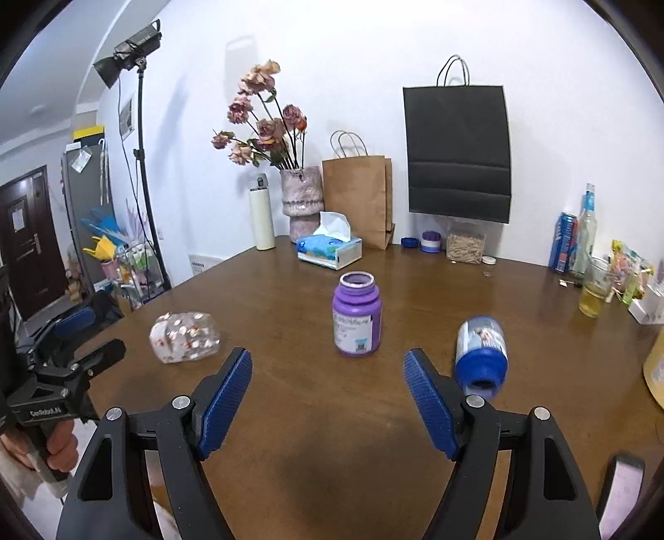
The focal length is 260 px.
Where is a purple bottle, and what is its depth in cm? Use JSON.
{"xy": [357, 318], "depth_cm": 29.3}
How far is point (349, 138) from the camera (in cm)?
68.0
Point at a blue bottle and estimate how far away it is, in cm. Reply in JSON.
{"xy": [482, 353], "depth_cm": 22.0}
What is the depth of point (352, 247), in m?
0.600
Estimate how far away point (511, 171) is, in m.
0.403
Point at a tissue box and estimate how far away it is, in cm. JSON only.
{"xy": [330, 247], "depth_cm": 57.6}
